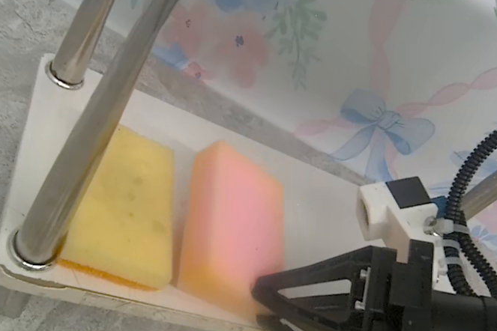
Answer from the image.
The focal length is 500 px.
Judging from the image, the pink sponge at [234, 202] is about 10.8cm long.
The Euclidean distance from the bright yellow sponge at [119, 233] to the pink sponge at [234, 202] measures 8.5cm.
